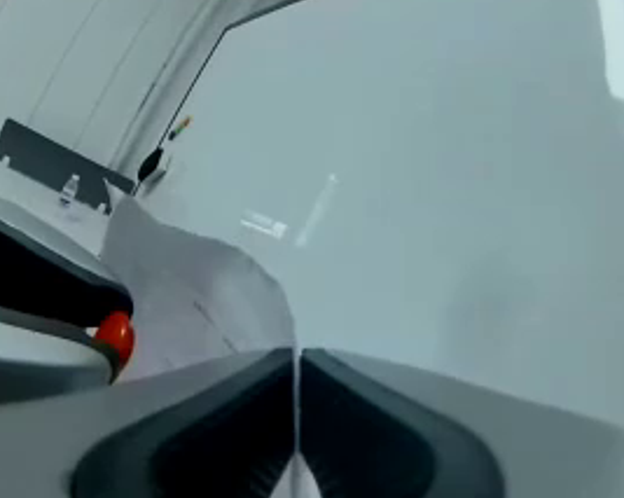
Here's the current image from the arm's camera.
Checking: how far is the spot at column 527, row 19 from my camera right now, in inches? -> The camera is 7.9in from the spot at column 527, row 19.
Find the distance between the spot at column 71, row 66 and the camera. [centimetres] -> That's 128.7cm.
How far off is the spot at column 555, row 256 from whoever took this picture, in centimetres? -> Roughly 17.3cm.
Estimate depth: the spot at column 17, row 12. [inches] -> Maybe 42.5in.
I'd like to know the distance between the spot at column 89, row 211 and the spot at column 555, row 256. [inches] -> About 59.5in apart.
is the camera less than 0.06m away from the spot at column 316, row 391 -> no
